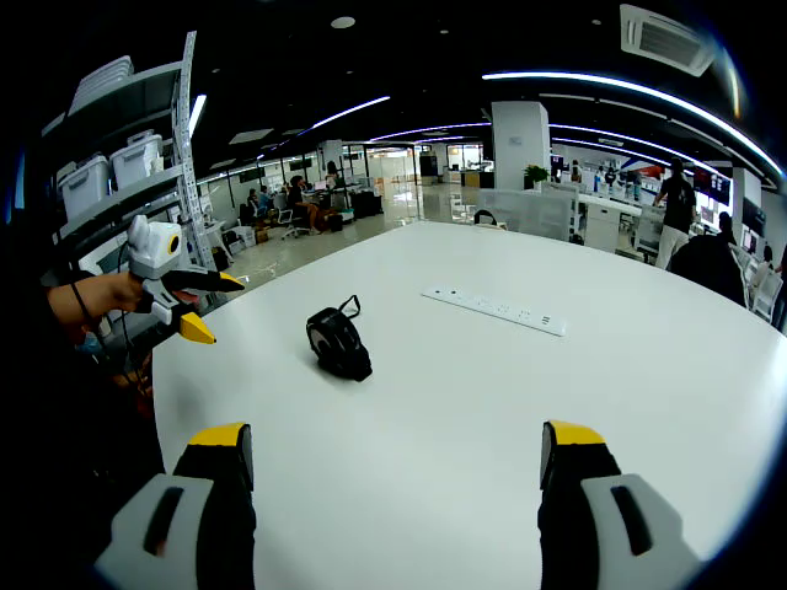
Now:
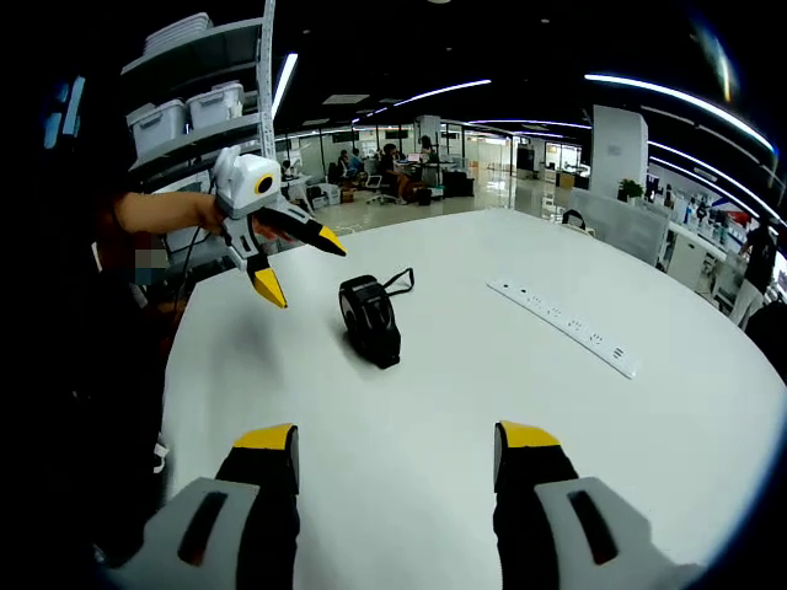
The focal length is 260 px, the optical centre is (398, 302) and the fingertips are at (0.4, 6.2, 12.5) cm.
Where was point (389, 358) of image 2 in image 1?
[363, 371]
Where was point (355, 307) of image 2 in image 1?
[328, 336]
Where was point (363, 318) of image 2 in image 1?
[337, 344]
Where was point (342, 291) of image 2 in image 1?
[311, 326]
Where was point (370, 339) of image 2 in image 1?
[344, 360]
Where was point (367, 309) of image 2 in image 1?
[338, 335]
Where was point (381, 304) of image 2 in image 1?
[349, 328]
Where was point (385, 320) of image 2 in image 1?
[354, 341]
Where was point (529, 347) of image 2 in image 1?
[471, 335]
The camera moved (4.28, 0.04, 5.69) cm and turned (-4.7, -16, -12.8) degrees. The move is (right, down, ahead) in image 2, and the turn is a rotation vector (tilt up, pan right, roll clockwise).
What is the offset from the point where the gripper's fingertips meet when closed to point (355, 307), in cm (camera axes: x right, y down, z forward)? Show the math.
In image 1: (328, 336)
Lens distortion: too large to triangulate
Estimated depth ~ 28.3 cm
Right of the camera = (x - centre x) * depth / focal length = (355 - 398) * 28.3 / 260 = -4.7 cm
Down from the camera = (y - centre y) * depth / focal length = (307 - 302) * 28.3 / 260 = 0.5 cm
Offset = (right, down, depth) - fingertips = (-4.7, 0.5, 28.3) - (0.4, 6.2, 12.5) = (-5.1, -5.7, 15.8) cm
Between the fingers? no
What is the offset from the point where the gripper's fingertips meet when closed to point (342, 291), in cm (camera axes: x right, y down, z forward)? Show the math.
In image 1: (311, 326)
Lens distortion: too large to triangulate
Estimated depth ~ 30.8 cm
Right of the camera = (x - centre x) * depth / focal length = (342 - 398) * 30.8 / 260 = -6.6 cm
Down from the camera = (y - centre y) * depth / focal length = (291 - 302) * 30.8 / 260 = -1.3 cm
Offset = (right, down, depth) - fingertips = (-6.6, -1.3, 30.8) - (0.4, 6.2, 12.5) = (-7.0, -7.5, 18.3) cm
Between the fingers? no
